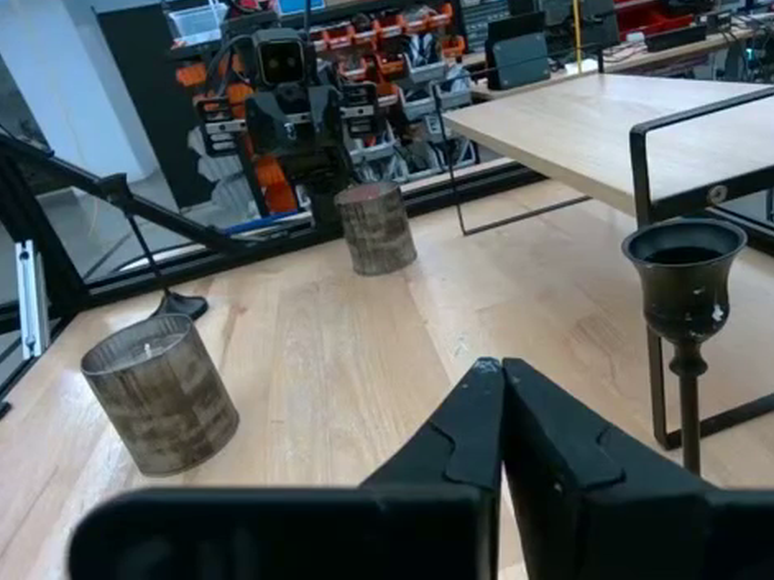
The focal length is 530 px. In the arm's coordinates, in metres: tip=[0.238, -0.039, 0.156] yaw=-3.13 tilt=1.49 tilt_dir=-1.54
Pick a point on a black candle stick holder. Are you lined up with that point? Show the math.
Black candle stick holder: pixel (663, 243)
Where the gripper would land if lowered straight down: below the picture
Error right in the picture: about 0.052 m
Error up in the picture: about 0.047 m
Picture right, in the arm's axes = (cos(yaw), sin(yaw)) = (cos(-3.13), sin(-3.13)) = (-1.000, -0.012)
Picture up, in the arm's axes = (-sin(yaw), cos(yaw)) = (0.012, -1.000)
Move = error right * picture right + error up * picture up = 0.052 * (-1.000, -0.012) + 0.047 * (0.012, -1.000) = (-0.051, -0.048) m
Target = tip + move = (0.238, -0.039) + (-0.051, -0.048) = (0.187, -0.087) m
Distance to move = sqrt((-0.051)^2 + (-0.048)^2) = 0.070 m
Lined up (within 0.02 m)? 0.070 >= 0.02, so no
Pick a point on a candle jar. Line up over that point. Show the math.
Candle jar: pixel (148, 368)
Where the gripper would land if lowered straight down: below the picture
Error right in the picture: about -0.228 m
Error up in the picture: about 0.192 m
Picture right, in the arm's axes = (cos(yaw), sin(yaw)) = (cos(-3.13), sin(-3.13)) = (-1.000, -0.012)
Picture up, in the arm's axes = (-sin(yaw), cos(yaw)) = (0.012, -1.000)
Move = error right * picture right + error up * picture up = -0.228 * (-1.000, -0.012) + 0.192 * (0.012, -1.000) = (0.230, -0.189) m
Target = tip + move = (0.238, -0.039) + (0.230, -0.189) = (0.468, -0.228) m
Distance to move = sqrt(0.230^2 + (-0.189)^2) = 0.298 m
Lined up to begin with (within 0.02 m)? 0.298 >= 0.02, so no
